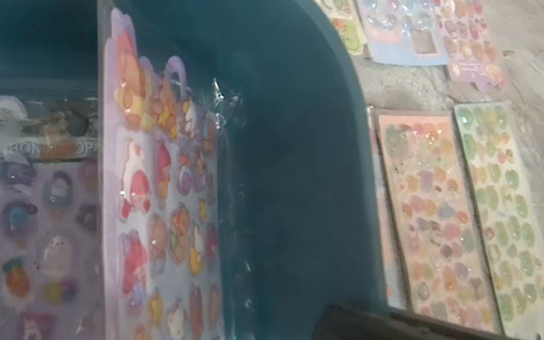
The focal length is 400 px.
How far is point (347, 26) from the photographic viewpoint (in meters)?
0.300

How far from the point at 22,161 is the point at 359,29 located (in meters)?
0.251

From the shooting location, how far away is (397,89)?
33.1 cm

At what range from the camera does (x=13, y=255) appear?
0.394ft

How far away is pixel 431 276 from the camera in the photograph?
31.8cm

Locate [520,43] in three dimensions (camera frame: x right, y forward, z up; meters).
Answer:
(0.231, 0.482, 0.118)

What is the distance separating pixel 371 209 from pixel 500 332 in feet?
0.964

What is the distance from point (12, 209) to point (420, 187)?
11.01 inches

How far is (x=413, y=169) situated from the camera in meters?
0.326

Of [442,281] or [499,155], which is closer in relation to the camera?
[442,281]

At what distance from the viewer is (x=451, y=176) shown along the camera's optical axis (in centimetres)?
35.4

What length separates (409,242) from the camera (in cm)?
30.8

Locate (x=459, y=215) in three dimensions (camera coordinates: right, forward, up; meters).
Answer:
(0.132, 0.352, -0.032)

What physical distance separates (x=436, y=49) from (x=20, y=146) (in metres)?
0.335

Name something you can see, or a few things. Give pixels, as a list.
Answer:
- lilac sheet (161,205)

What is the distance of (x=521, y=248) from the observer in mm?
405
